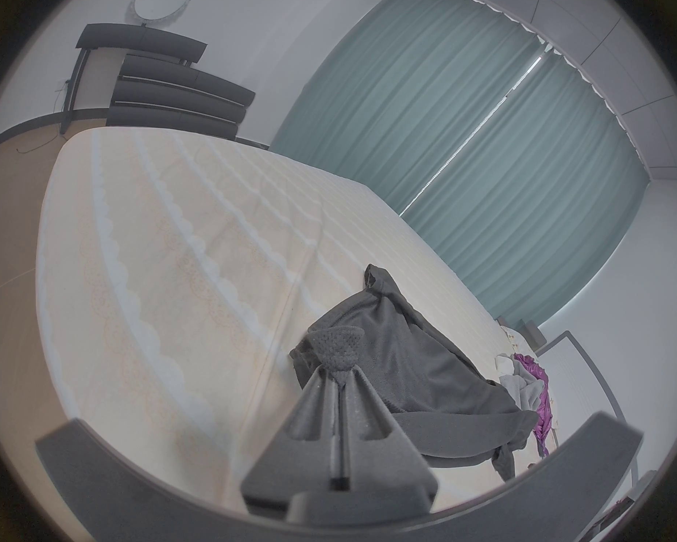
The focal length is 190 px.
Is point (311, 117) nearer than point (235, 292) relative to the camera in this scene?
No

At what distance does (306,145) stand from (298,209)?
1777 mm

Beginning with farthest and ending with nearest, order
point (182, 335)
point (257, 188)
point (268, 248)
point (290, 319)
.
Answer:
point (257, 188) → point (268, 248) → point (290, 319) → point (182, 335)

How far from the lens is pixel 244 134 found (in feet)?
5.05

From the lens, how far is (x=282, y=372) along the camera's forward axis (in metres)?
0.14

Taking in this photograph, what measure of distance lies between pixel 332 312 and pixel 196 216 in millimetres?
192

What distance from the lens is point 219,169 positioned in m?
0.27

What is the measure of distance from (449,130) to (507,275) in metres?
1.28

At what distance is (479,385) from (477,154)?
161.7cm

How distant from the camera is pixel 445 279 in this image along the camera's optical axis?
2.637 feet

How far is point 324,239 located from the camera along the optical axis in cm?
32.6

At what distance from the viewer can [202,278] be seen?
0.14 m

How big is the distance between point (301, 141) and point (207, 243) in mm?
2013

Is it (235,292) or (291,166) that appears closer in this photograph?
(235,292)

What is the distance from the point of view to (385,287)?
11.02 inches

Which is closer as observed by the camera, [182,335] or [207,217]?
[182,335]

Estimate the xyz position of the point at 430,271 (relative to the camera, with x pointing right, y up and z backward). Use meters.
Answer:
(0.357, -0.001, -0.691)

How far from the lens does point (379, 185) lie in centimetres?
152.4

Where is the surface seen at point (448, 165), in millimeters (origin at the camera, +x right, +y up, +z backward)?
(867, 831, -1238)

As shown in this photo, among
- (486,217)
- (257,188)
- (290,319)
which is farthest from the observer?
(486,217)

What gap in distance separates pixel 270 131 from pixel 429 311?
227.9cm

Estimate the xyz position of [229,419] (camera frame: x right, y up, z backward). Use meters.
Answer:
(-0.070, -0.095, -0.091)

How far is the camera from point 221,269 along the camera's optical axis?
0.16m
